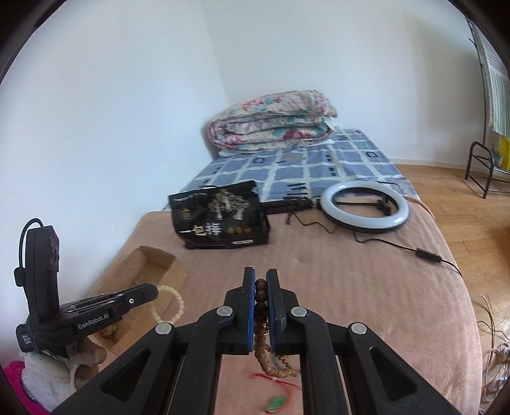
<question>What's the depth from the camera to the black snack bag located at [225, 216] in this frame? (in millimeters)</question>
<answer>449 mm.</answer>
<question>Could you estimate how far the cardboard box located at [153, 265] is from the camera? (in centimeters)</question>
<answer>Roughly 47 cm.</answer>
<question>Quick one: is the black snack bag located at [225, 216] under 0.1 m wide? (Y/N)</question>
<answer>N</answer>
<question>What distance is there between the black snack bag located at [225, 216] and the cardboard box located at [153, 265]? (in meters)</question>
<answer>0.24 m or so.</answer>
